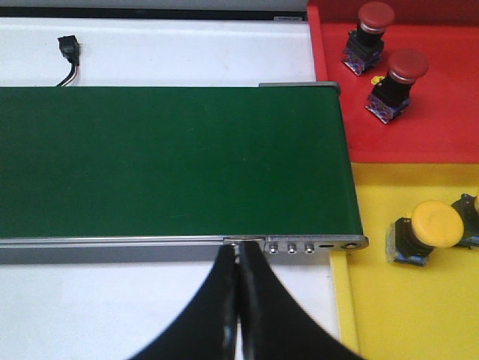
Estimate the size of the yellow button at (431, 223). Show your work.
Physical span ≈ 3.7 cm
Endpoints: (412, 223), (462, 223)
Span in the image = 462 - 412 = 50 px
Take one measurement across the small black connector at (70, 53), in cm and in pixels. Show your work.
Physical span ≈ 3.5 cm
Endpoints: (67, 36), (72, 63)
Span in the image = sqrt((72 - 67)^2 + (63 - 36)^2) = 27 px
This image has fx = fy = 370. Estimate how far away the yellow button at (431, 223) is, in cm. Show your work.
Distance = focal length * physical span / span in the image = 370 * 3.7 / 50 = 27.4 cm
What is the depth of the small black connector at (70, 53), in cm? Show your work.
Distance = focal length * physical span / span in the image = 370 * 3.5 / 27 = 48.0 cm
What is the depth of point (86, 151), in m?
0.32
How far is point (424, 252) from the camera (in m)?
0.31
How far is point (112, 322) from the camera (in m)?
0.32
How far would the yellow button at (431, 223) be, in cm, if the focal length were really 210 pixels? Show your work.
Distance = focal length * physical span / span in the image = 210 * 3.7 / 50 = 15.5 cm
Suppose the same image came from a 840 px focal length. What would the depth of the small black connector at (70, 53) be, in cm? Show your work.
Distance = focal length * physical span / span in the image = 840 * 3.5 / 27 = 108.9 cm
